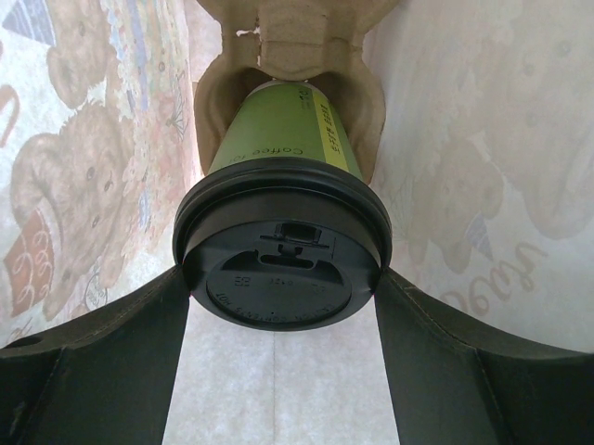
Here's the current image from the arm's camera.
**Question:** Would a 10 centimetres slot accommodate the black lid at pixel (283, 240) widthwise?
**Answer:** Yep.

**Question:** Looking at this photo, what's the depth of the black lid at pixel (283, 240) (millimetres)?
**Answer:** It's roughly 119 millimetres from the lens.

